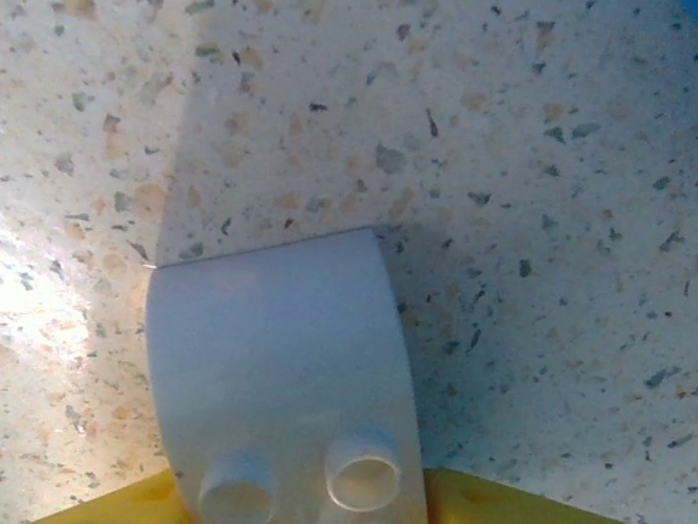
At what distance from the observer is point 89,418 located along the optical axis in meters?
0.084

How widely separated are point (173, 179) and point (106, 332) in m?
0.026

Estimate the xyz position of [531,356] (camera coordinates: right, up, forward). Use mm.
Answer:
(30, -16, 92)

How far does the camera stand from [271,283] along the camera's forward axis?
7.3cm

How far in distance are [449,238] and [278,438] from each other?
0.037 meters

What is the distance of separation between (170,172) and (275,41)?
2.1 cm

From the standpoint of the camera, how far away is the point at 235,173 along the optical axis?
74 millimetres

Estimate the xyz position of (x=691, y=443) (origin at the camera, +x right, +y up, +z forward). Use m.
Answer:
(0.063, -0.034, 0.104)

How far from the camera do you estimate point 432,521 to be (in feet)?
0.262

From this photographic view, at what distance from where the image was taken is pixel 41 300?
7.6 cm

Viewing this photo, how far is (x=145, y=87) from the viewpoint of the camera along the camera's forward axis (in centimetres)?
6.9

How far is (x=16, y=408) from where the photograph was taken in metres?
0.082

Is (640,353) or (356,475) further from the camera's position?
(640,353)

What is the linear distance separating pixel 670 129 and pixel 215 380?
0.071 m

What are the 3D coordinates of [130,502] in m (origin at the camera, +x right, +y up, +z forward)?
(-0.030, -0.033, 0.072)

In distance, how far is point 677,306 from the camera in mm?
93

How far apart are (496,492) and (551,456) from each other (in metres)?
0.027

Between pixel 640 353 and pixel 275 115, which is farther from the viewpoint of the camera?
pixel 640 353

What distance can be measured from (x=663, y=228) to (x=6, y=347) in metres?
0.100

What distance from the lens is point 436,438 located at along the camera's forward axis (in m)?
0.095

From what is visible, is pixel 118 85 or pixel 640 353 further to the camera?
pixel 640 353
